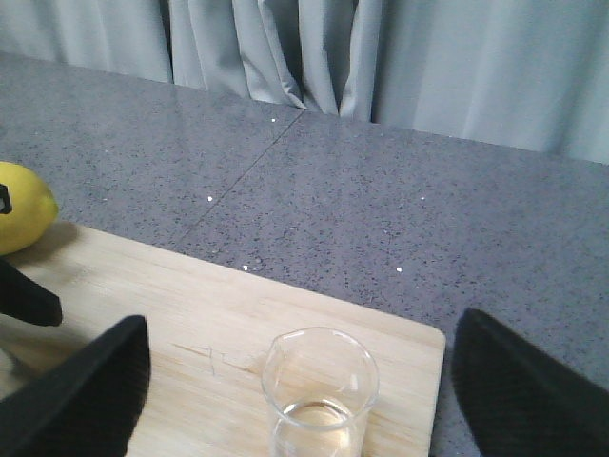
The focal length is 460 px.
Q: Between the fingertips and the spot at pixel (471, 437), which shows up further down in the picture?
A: In the picture, the spot at pixel (471, 437) appears further down.
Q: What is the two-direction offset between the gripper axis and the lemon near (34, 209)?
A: Move 18.2 centimeters left and 3.5 centimeters down.
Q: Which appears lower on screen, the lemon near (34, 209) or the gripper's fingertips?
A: In the image, the gripper's fingertips appear lower than the lemon near (34, 209).
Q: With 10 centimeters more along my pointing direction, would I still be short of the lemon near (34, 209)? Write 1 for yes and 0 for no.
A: 1
